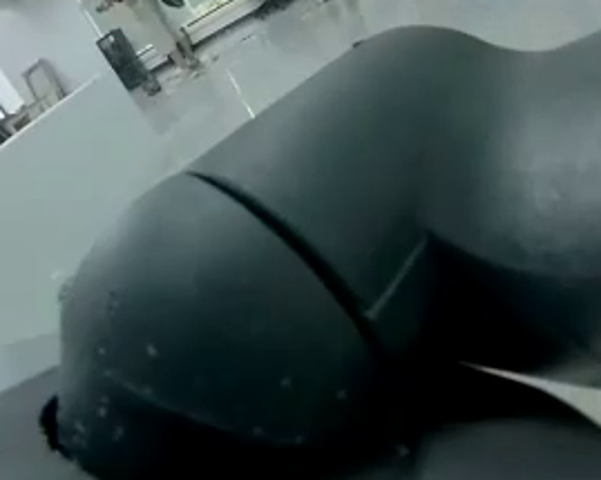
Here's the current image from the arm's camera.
range offset the surface at column 237, row 117 behind the surface at column 244, row 423 - 1.553 m
far object the surface at column 36, row 237 vs the surface at column 418, row 12 - The surface at column 418, row 12
the surface at column 369, row 320 depth (from camera) - 0.093 m
